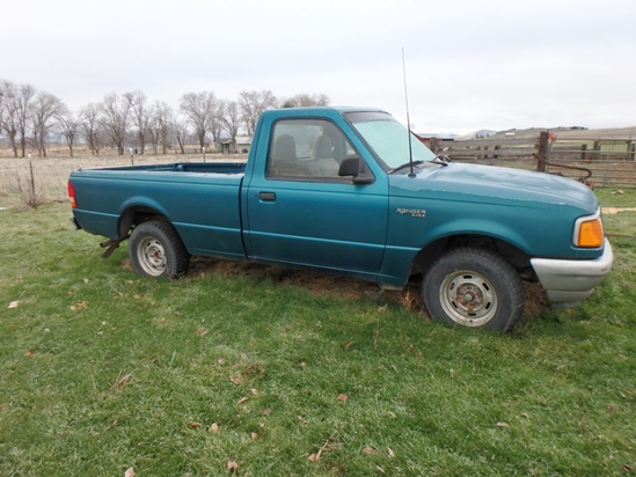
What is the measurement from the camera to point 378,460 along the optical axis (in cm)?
231

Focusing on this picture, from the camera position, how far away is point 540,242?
3.22 meters

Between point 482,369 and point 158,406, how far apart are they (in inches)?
88.9

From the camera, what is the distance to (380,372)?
10.2 feet

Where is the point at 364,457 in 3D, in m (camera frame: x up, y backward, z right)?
(-1.20, -2.34, 0.26)

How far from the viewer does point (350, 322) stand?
3.84m

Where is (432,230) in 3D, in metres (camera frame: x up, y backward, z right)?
(0.06, -3.54, 0.95)

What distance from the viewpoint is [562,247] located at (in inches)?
125

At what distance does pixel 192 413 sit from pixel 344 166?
2.16 metres

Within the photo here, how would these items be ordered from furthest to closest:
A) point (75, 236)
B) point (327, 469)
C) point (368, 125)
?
point (75, 236) > point (368, 125) > point (327, 469)

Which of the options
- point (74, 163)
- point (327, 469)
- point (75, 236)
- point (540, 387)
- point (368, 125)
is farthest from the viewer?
point (74, 163)

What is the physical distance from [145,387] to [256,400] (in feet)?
2.73

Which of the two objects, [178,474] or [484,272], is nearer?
[178,474]

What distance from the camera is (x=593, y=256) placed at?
3.18 metres

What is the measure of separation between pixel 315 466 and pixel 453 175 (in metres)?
2.63

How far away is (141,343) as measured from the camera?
3708 mm

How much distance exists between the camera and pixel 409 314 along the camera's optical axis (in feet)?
12.7

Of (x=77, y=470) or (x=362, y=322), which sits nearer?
(x=77, y=470)

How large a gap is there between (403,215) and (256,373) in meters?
1.72

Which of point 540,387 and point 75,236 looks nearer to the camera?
point 540,387

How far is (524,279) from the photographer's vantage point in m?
3.80

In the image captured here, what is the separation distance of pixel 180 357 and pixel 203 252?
1.59m

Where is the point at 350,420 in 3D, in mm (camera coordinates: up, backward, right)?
(-1123, -2632, 201)
